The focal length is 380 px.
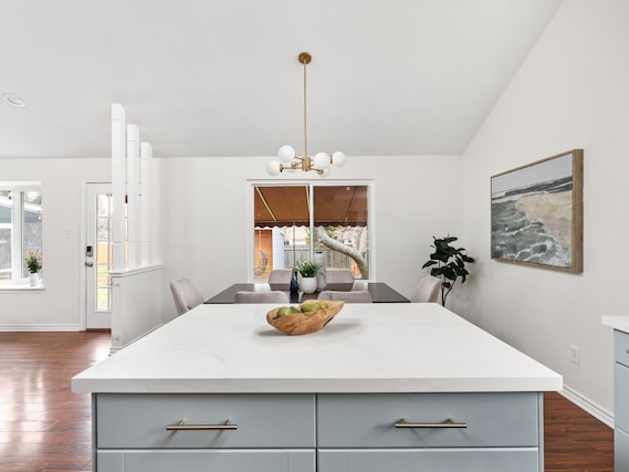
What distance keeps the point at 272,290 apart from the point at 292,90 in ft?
6.25

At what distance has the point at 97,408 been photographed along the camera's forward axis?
879mm

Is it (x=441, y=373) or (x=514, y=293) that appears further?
(x=514, y=293)

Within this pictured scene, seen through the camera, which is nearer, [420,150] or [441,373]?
[441,373]

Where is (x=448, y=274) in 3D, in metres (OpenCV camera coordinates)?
(1.46, 0.42, 4.12)

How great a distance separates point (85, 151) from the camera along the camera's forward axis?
464cm

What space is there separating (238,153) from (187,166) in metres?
0.66

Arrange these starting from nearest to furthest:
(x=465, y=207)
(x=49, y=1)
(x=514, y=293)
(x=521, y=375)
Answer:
(x=521, y=375) < (x=49, y=1) < (x=514, y=293) < (x=465, y=207)

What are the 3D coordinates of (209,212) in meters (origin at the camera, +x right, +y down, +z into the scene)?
(-1.29, -0.29, 4.75)

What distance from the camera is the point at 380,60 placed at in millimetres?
3299

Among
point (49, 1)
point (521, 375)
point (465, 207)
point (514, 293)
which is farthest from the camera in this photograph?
point (465, 207)

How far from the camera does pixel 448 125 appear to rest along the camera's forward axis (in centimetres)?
411

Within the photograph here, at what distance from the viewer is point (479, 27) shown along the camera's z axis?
2.98 m

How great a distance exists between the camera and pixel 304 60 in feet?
10.8

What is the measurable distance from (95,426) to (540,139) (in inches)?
130

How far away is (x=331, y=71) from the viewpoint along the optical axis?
3423 mm

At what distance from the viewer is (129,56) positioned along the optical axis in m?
3.26

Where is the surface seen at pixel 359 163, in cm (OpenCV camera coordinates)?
(56, -90, 471)

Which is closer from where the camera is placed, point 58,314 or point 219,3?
point 219,3

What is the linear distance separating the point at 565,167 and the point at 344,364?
2508mm

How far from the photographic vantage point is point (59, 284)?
15.8ft

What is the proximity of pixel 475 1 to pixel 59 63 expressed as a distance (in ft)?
11.2

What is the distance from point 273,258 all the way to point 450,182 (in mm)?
2401
